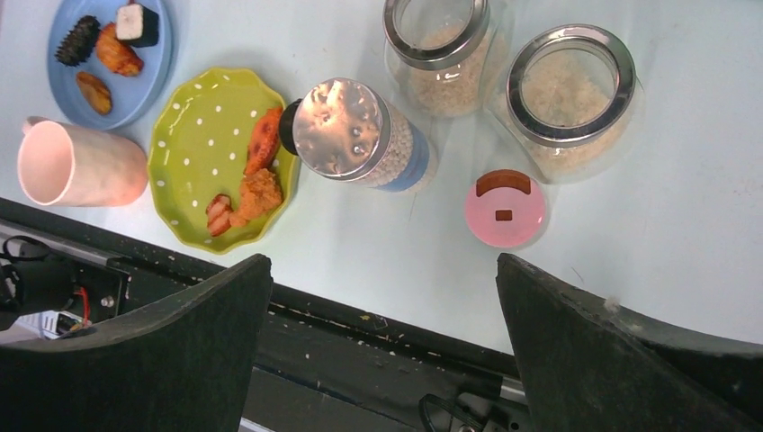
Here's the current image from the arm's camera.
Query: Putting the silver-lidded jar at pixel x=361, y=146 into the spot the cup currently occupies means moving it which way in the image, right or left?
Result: Left.
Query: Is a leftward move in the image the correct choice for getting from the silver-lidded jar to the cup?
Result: Yes.
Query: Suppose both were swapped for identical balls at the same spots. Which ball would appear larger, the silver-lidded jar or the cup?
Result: The silver-lidded jar.
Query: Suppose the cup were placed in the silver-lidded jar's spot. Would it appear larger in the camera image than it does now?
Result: Yes.
